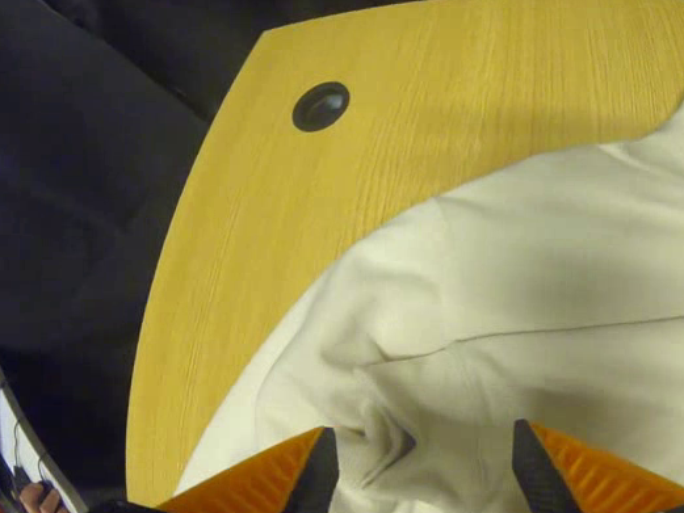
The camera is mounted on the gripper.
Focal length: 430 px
Determine whether the wooden table at (x=419, y=84) is located at a distance greater than 0.4 m from the camera. (Y/N)
=> N
If I'm looking through this camera, how far away is the spot at (x=653, y=322)?
=> 0.174 m
The garment at (x=629, y=307) and the spot at (x=139, y=308): which is further from the camera?
=> the spot at (x=139, y=308)
how far apart the garment at (x=629, y=307) and the wooden table at (x=419, y=84)
=> 0.254 m
